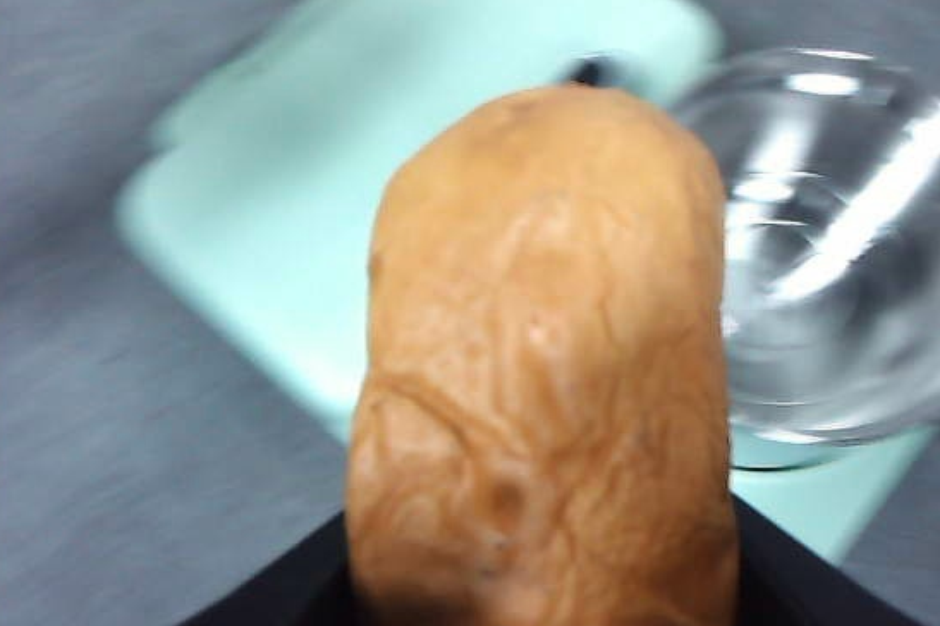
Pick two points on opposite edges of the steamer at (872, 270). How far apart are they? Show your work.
Real size ≈ 14.9 cm
Opposite edges: (830, 50), (903, 431)
Size in the image = √((903 − 830)² + (431 − 50)²) = 388 px
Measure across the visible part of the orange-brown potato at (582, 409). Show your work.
Real size ≈ 4.3 cm
Opposite edges: (354, 409), (726, 409)
Size in the image = 726 − 354 = 372 px
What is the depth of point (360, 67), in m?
0.37
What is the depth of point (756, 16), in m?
0.49
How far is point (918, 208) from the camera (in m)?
0.32
